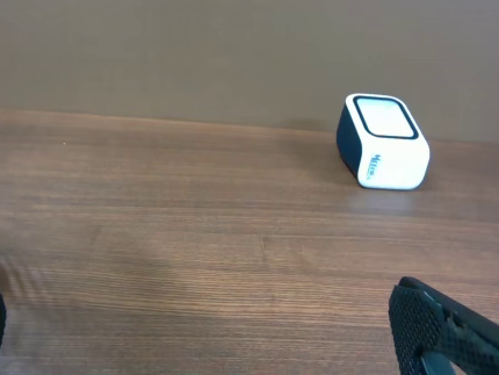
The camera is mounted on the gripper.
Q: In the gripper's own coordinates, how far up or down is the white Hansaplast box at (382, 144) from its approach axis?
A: Down 4 in.
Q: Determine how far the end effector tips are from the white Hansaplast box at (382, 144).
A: About 17 in.
